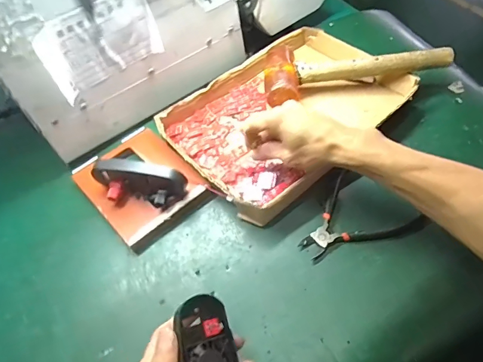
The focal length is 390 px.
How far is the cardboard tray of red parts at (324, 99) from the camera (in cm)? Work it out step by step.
Edges: (243, 219), (410, 73)
True span ~ 32.0 cm
Span in pixels = sqrt((410 - 243)**2 + (219 - 73)**2) = 222 px
Depth = focal length * true span / span in pixels = 390 * 32.0 / 222 = 56.2 cm
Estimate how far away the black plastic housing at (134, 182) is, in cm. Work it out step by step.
Edges: (98, 160), (184, 197)
True span ~ 11.5 cm
Span in pixels = sqrt((184 - 98)**2 + (197 - 160)**2) = 94 px
Depth = focal length * true span / span in pixels = 390 * 11.5 / 94 = 47.7 cm
